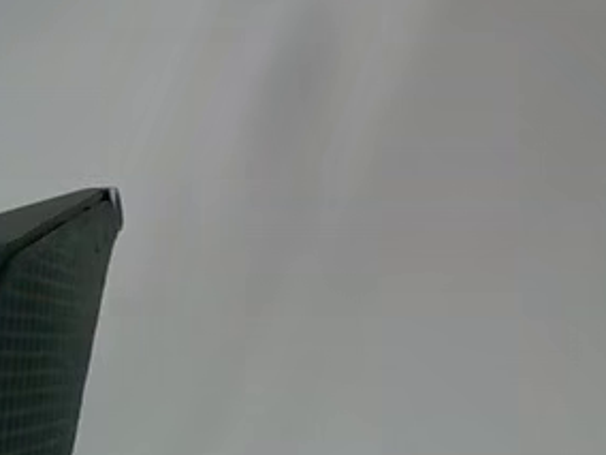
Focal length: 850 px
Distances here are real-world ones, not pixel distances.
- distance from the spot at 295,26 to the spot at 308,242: 6 cm.
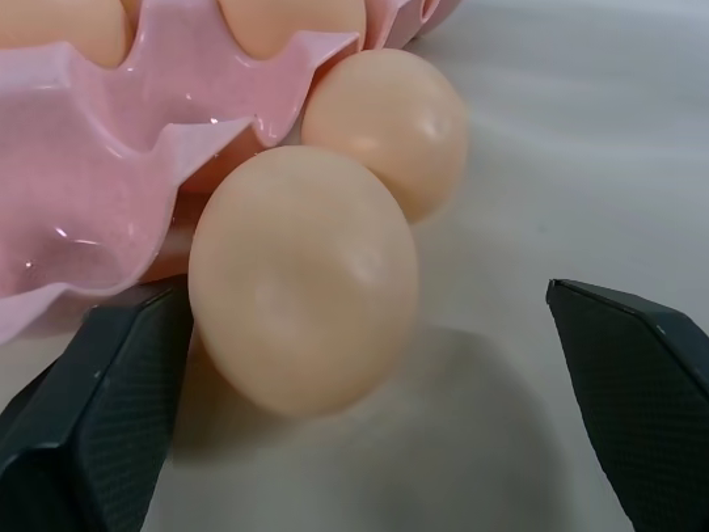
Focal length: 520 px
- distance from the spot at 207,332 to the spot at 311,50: 6 cm.
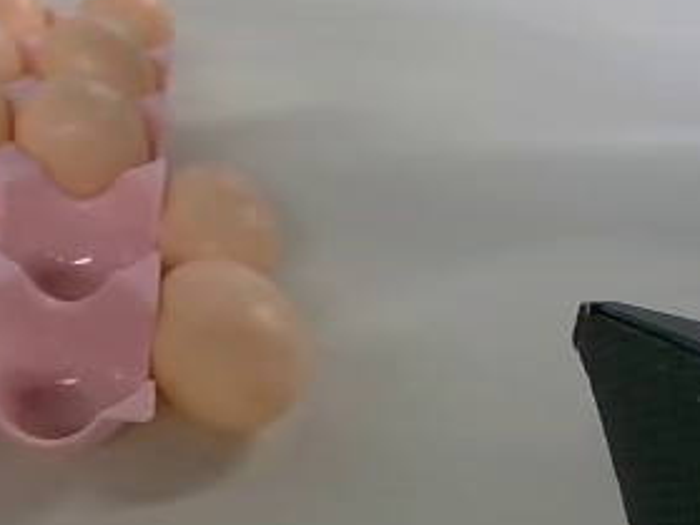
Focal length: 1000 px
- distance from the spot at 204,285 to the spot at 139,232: 4 cm.
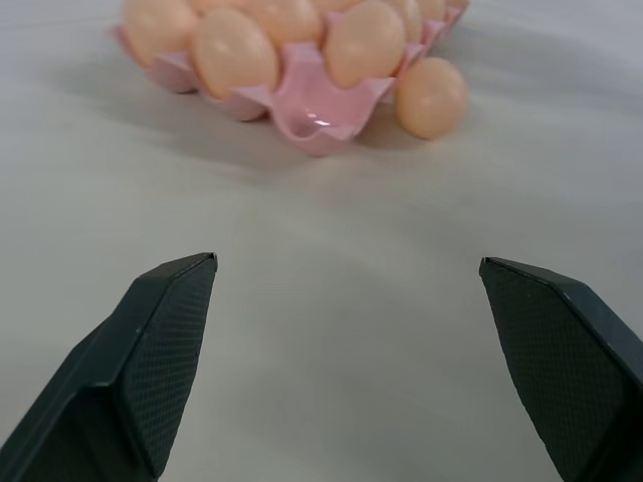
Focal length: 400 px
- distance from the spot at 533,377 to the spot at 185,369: 7 cm.
